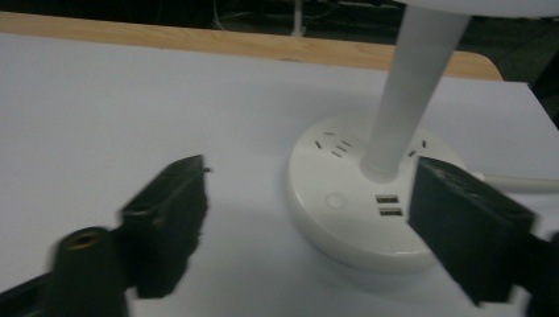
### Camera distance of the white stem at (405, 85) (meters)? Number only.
0.132

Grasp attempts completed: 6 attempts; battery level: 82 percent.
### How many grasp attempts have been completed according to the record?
The record states that 6 grasp attempts have been completed.

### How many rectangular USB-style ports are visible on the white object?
Two ports.

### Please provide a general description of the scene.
A white, round-based device with an upright post stands on a pale tabletop, with a cord leading off to the right. Dark gripper fingers appear at the lower left and lower right. A wood-coloured edge runs along the back of the table, and the area beyond it is dark.

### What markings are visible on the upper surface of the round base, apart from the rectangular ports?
The surface bears groups of short, dark, angled slots resembling power outlet openings.

